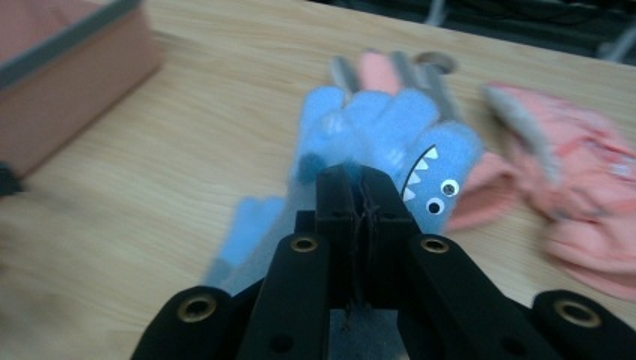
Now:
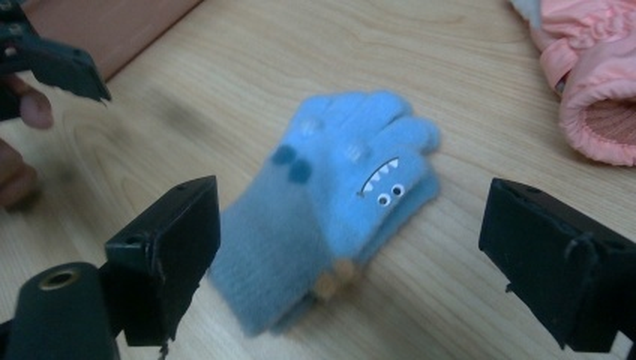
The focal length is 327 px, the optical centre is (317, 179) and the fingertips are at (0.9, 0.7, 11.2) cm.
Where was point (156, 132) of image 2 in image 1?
[81, 244]
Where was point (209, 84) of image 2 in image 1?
[130, 193]
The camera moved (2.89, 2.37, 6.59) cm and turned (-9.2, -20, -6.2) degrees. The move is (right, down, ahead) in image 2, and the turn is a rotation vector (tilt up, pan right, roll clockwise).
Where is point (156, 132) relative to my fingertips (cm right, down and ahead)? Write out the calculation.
Match in image 1: (81, 244)
Lens distortion: small
Corrected for the turn = (81, 244) rotated by (9.2, 20, 6.2) degrees = (224, 168)
Disparity in x = 224 − 156 = 68 px
Pixels from centre = 224 − 317 = -93 px
Depth = (focal length × move right − pixels from centre × move ahead) ÷ disparity = (327 × 2.89 − (-93) × 6.59) ÷ 68 = (945.03 − (-612.87)) ÷ 68 = 1557.9 ÷ 68 = 22.9 cm
Right of the camera = (x − centre x) × depth ÷ focal length = (156 − 317) × 22.9 ÷ 327 = -11.3 cm
Down from the camera = (y − centre y) × depth ÷ focal length = (132 − 179) × 22.9 ÷ 327 = -3.3 cm
From the fingertips = (right, down, depth) − fingertips = (-11.3, -3.3, 22.9) − (0.9, 0.7, 11.2) = (-12.2, -4.0, 11.7) cm
Between the fingers? no
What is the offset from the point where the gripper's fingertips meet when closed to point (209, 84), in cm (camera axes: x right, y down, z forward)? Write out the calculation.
Match in image 1: (130, 193)
Lens distortion: small
Corrected for the turn = (130, 193) rotated by (9.2, 20, 6.2) degrees = (262, 129)
Disparity in x = 262 − 209 = 53 px
Pixels from centre = 262 − 317 = -55 px
Depth = (focal length × move right − pixels from centre × move ahead) ÷ disparity = (327 × 2.89 − (-55) × 6.59) ÷ 53 = (945.03 − (-362.45)) ÷ 53 = 1307.48 ÷ 53 = 24.7 cm
Right of the camera = (x − centre x) × depth ÷ focal length = (209 − 317) × 24.7 ÷ 327 = -8.2 cm
Down from the camera = (y − centre y) × depth ÷ focal length = (84 − 179) × 24.7 ÷ 327 = -7.2 cm
From the fingertips = (right, down, depth) − fingertips = (-8.2, -7.2, 24.7) − (0.9, 0.7, 11.2) = (-9.1, -7.9, 13.5) cm
Between the fingers? no
